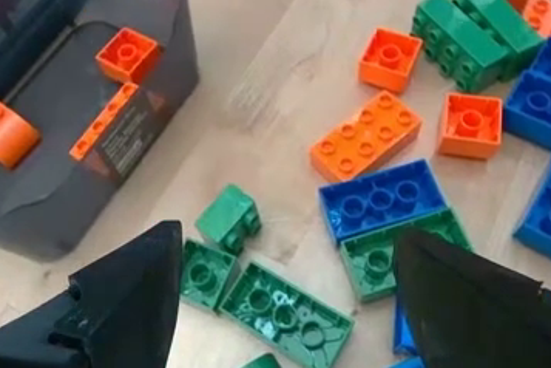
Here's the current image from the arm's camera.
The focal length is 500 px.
> what in-plane offset gets the end effector aligned with the green studded plastic brick @ x=300, y=327 in the wrist cam view
1.9 centimeters to the right and 11.5 centimeters down should do it.
> For the green block @ x=229, y=223, what's the left/right correction for the gripper?
Something like 2.0 centimeters to the left.
> If we only count the gripper's forward direction, how far is the green studded plastic brick @ x=300, y=327 from the fingertips?
I'd say 12.6 centimeters.
